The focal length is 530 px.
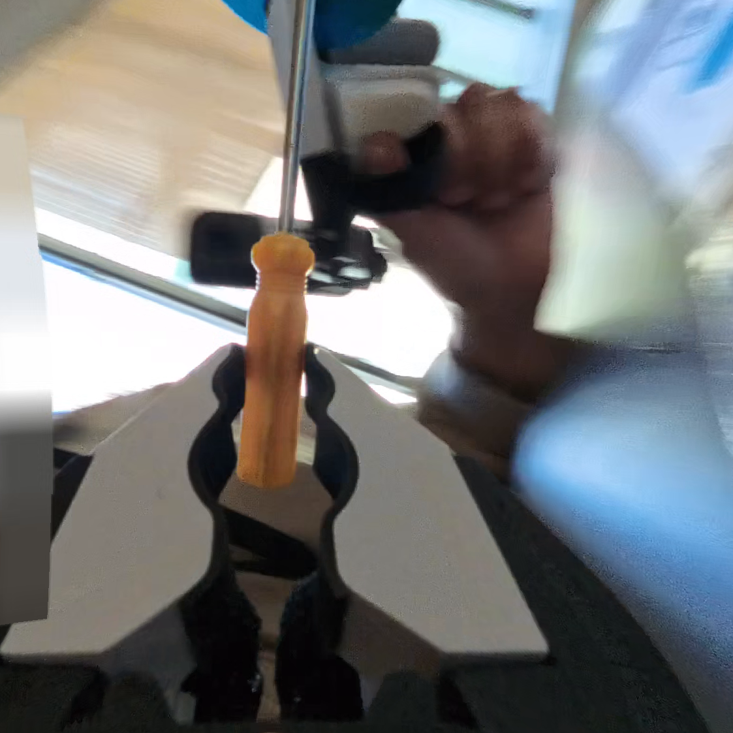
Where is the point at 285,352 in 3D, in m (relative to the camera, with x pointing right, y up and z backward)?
(-0.023, 0.003, -0.138)

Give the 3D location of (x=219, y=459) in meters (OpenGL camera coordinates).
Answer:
(-0.030, -0.018, -0.098)

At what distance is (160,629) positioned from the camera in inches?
2.39

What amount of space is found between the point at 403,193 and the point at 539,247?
88mm

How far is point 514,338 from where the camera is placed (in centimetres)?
31.3

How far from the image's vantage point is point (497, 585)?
73 mm

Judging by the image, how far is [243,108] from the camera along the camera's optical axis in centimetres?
265.2

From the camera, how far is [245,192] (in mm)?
2352

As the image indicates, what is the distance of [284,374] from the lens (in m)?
0.14

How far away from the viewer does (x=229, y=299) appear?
7.194 feet

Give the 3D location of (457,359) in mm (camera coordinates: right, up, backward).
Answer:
(50, 2, -338)

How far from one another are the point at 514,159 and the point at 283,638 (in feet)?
0.76

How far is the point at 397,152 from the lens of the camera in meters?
0.22

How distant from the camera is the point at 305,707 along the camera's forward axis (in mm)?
197
